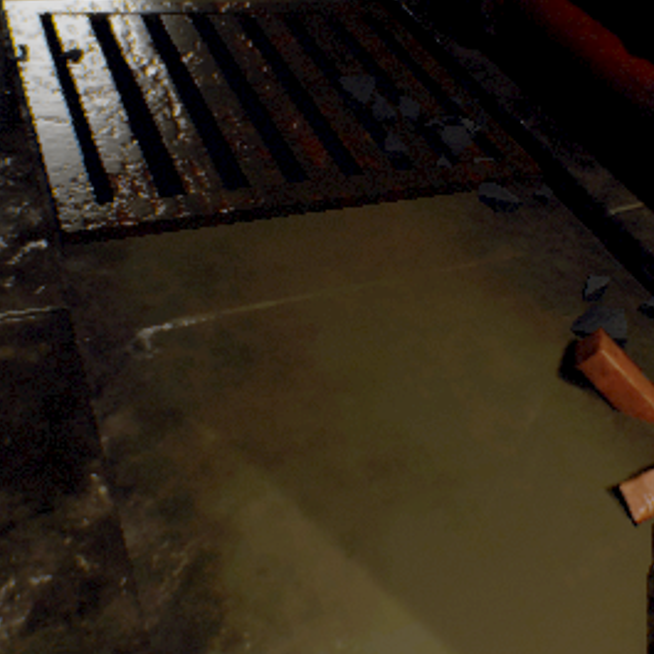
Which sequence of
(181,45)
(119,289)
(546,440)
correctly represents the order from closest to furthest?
1. (546,440)
2. (119,289)
3. (181,45)

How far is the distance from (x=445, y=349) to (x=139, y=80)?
150cm

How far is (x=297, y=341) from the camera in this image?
207 cm

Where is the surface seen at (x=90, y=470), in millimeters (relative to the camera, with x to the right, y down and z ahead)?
(-428, 248, 1613)

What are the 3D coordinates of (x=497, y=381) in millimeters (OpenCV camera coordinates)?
(449, 132, 2070)

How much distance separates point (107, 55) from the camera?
2.92 m

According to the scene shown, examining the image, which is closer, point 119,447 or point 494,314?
point 119,447

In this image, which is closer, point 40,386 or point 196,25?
point 40,386

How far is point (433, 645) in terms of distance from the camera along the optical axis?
159 centimetres

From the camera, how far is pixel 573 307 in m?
2.32

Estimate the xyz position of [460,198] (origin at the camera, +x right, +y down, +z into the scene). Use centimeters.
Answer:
(46, -44, 262)

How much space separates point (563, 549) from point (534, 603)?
15 cm

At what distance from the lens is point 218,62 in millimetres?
3007

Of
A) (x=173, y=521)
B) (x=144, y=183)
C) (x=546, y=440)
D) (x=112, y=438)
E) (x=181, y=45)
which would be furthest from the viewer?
(x=181, y=45)

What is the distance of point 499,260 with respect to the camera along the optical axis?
2.42m

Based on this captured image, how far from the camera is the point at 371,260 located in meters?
2.33

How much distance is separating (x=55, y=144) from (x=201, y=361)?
915 millimetres

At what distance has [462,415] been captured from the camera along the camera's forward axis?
198cm

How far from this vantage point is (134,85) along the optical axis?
2.80 meters

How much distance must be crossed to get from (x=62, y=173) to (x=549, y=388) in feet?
4.87

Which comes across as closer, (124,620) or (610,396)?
(124,620)

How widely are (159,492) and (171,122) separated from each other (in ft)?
4.43

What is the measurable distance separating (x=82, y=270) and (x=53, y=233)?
169 mm
